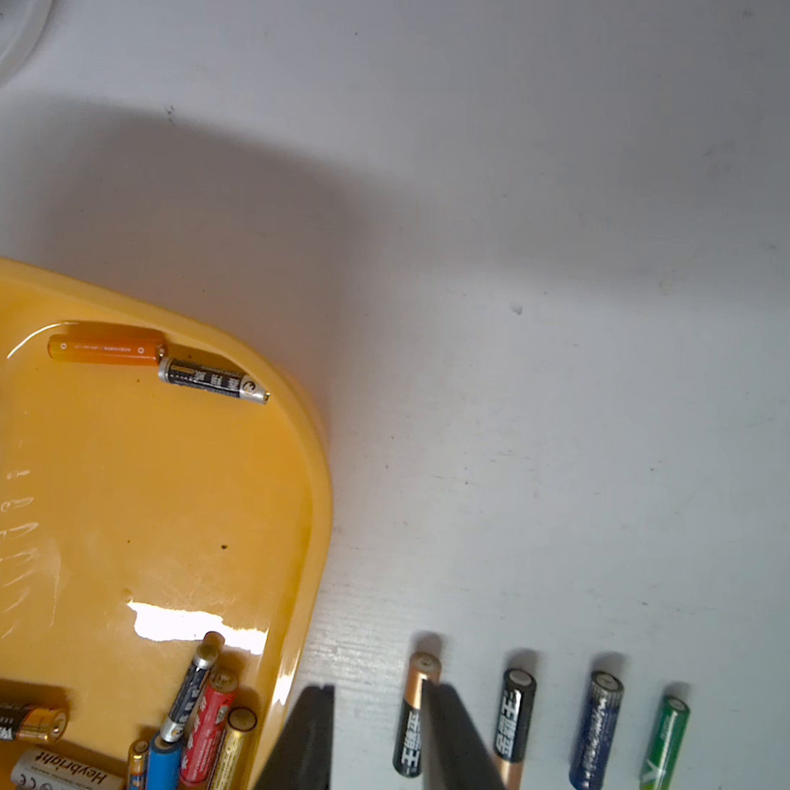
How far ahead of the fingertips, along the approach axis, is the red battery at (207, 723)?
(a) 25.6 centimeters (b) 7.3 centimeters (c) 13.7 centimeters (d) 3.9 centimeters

b

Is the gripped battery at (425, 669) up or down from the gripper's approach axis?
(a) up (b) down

b

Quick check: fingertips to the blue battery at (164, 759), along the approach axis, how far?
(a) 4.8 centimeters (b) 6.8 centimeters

b

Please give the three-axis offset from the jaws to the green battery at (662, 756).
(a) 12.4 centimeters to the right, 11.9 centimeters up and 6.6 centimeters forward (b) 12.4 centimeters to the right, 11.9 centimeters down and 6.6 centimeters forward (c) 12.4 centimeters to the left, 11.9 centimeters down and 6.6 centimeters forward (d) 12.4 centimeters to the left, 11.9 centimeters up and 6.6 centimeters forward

b

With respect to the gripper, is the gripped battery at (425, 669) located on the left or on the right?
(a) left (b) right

b

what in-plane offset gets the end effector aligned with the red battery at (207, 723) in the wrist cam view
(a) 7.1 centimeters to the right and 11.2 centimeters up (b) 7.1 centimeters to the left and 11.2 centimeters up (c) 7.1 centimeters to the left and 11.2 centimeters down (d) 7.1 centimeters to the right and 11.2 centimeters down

c

